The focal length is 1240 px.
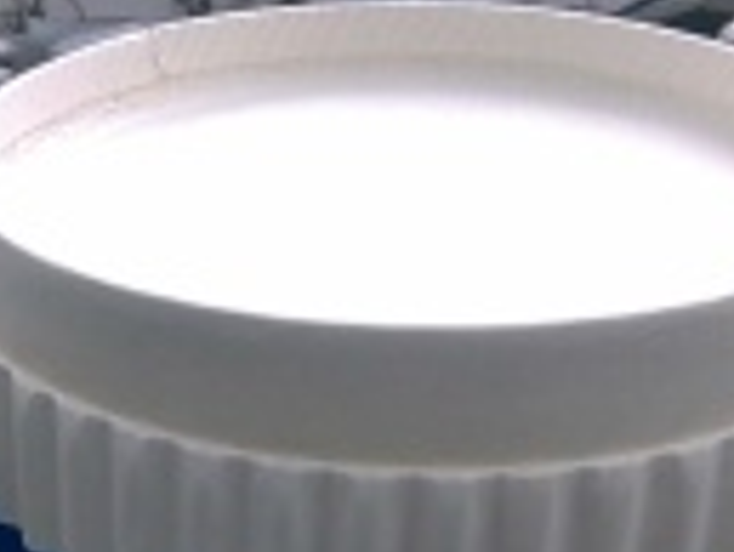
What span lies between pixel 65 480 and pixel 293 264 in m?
0.018

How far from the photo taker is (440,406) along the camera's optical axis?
0.062 meters

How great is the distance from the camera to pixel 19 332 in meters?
0.071

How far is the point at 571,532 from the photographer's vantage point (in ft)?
0.210

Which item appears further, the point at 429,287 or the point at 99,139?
the point at 99,139

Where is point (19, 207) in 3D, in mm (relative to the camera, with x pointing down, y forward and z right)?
(-4, 80, -23)

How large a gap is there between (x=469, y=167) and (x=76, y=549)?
0.039m

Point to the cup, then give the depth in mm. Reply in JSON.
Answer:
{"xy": [412, 224], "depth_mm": 80}

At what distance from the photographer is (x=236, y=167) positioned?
8.8 centimetres

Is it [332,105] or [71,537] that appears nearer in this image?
[71,537]

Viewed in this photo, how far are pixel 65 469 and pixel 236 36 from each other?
0.050 metres

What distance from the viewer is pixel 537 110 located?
100mm

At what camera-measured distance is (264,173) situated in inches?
3.46

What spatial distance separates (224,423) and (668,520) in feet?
0.078

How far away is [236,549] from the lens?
0.213 ft

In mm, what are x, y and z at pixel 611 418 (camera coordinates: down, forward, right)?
(7, 64, 12)

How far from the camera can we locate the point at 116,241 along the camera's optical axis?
76mm

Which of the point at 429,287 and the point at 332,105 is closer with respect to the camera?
the point at 429,287
